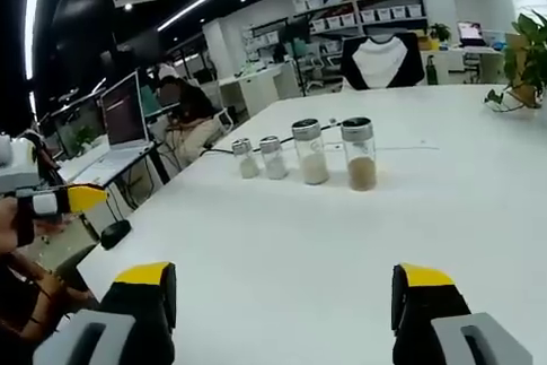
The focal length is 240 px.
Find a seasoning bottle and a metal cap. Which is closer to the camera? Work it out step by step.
Seasoning bottle: at (305, 131), depth ≈ 42.7 cm
Metal cap: at (358, 129), depth ≈ 37.0 cm
Compare the depths: 37.0 < 42.7
Closer: metal cap
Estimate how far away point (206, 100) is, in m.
2.259
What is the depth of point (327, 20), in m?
4.401
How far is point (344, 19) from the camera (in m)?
4.221
